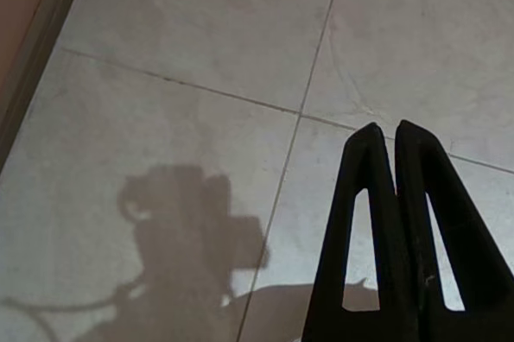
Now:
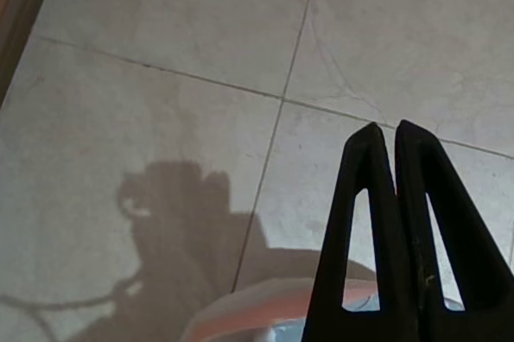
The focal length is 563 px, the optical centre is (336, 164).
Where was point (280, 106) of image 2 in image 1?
[297, 121]
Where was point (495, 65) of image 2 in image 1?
[510, 84]
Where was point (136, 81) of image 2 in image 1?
[157, 94]
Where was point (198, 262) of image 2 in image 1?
[214, 273]
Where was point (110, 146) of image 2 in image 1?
[129, 157]
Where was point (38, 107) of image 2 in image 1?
[60, 118]
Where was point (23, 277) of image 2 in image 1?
[42, 285]
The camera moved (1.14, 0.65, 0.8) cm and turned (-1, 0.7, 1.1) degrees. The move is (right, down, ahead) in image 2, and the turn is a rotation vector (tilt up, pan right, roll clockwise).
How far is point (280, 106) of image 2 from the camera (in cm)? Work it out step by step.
In image 1: (297, 121)
Lens distortion: small
Corrected for the turn = (297, 121) rotated by (1, -0.7, -1.1) degrees = (289, 112)
Disparity in x = 289 − 280 = 9 px, too small to triangulate
Depth by eye ≈ 69.6 cm
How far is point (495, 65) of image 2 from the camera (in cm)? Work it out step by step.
In image 1: (510, 84)
Lens distortion: small
Corrected for the turn = (510, 84) rotated by (1, -0.7, -1.1) degrees = (501, 71)
Disparity in x = 501 − 495 = 6 px, too small to triangulate
Depth by eye ≈ 74.2 cm
